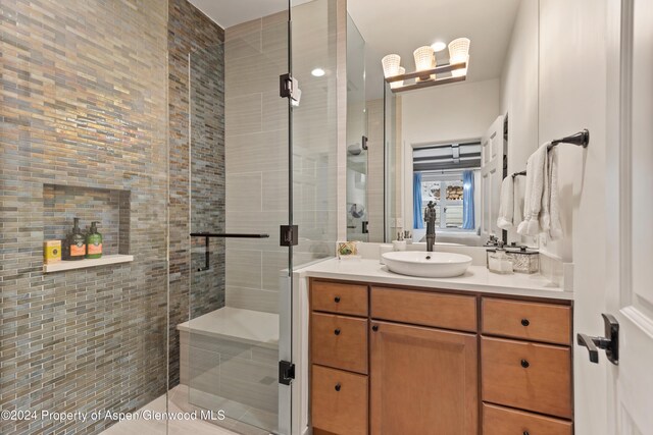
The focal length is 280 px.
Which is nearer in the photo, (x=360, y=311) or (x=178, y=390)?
(x=360, y=311)

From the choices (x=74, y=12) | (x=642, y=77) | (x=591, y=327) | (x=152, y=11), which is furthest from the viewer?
(x=152, y=11)

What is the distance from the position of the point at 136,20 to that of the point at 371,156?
167 centimetres

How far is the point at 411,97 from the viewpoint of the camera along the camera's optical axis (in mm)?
1843

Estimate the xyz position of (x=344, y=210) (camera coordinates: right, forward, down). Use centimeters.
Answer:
(13, 205, -5)

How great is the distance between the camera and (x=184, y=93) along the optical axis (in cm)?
188

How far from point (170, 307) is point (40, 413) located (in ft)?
2.48

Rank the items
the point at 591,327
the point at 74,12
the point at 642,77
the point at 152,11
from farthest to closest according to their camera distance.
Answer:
the point at 152,11
the point at 74,12
the point at 591,327
the point at 642,77

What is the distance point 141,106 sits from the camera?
1.70m

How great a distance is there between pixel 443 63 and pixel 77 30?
198cm

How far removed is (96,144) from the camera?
4.75 feet

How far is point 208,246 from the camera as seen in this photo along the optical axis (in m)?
1.78

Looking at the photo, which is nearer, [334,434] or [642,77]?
[642,77]

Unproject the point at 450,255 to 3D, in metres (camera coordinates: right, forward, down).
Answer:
(0.71, 1.59, 0.22)

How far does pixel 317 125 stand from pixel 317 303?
1.14 meters

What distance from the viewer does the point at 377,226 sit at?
1.98m

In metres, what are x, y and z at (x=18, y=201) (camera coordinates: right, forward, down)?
(-1.29, 1.17, -0.07)

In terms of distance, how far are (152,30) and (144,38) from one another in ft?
0.33

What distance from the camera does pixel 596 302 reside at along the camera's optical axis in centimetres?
84

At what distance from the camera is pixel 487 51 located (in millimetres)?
1658

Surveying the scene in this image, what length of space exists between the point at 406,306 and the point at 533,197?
0.69 meters

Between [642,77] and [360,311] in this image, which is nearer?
[642,77]

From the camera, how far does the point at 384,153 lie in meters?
1.97
